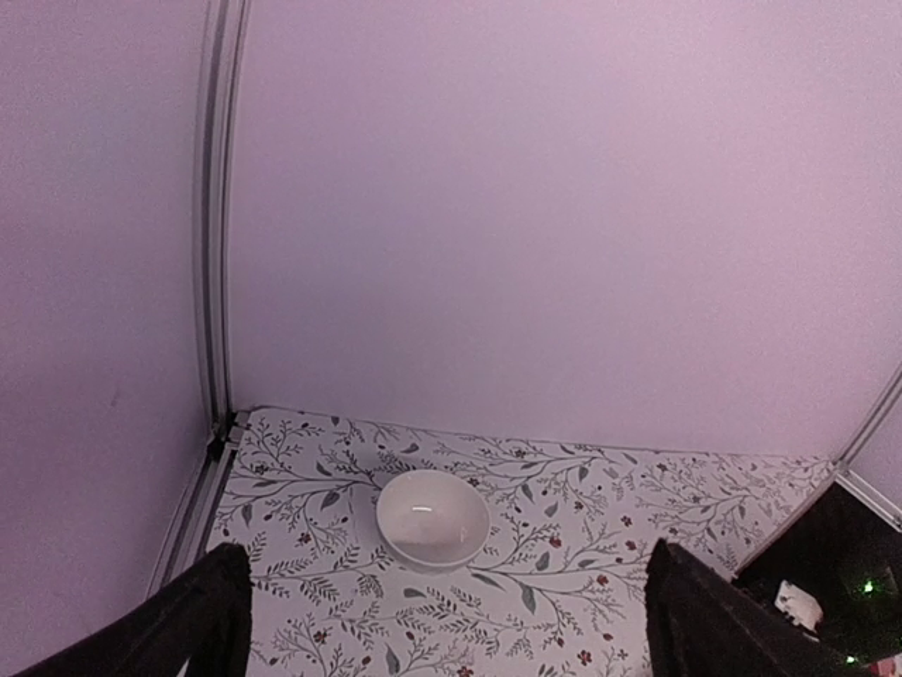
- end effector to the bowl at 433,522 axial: 29 centimetres
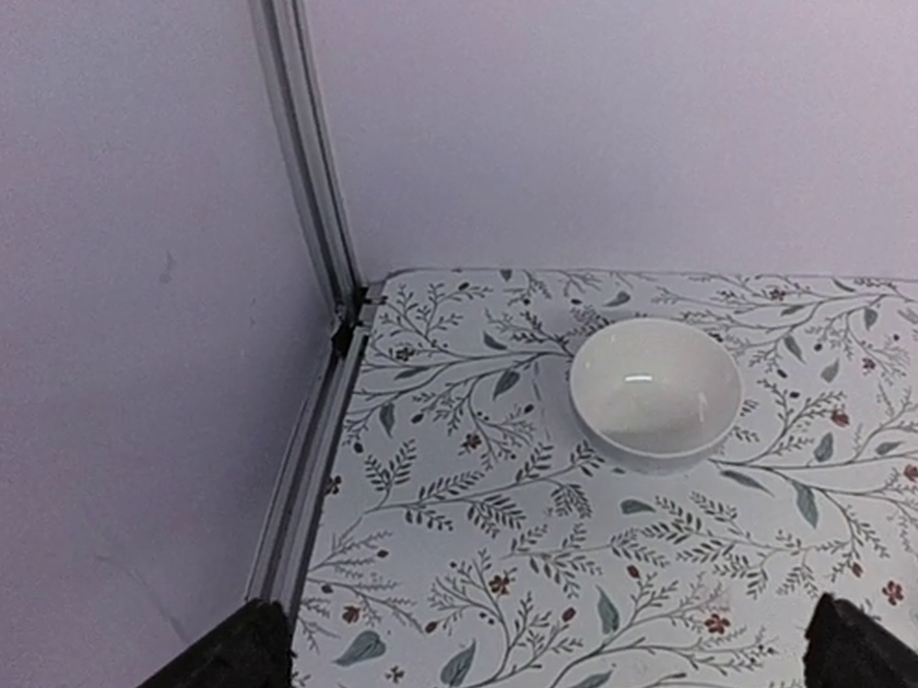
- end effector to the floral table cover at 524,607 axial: 19 centimetres
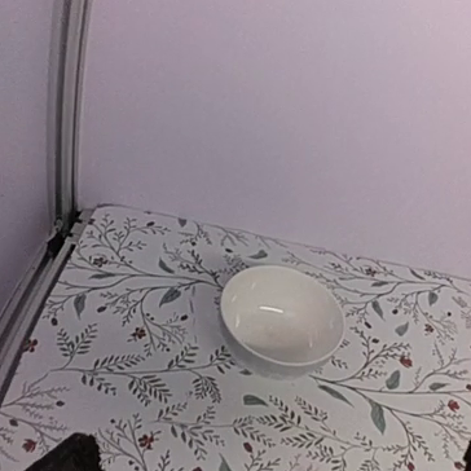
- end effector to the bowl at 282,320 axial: 30 centimetres
